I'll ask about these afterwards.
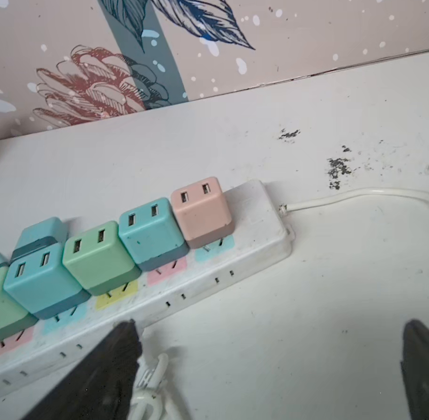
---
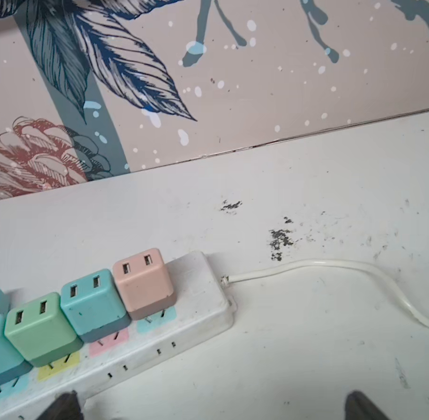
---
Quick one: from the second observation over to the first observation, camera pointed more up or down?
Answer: down
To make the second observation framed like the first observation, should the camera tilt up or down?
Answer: down
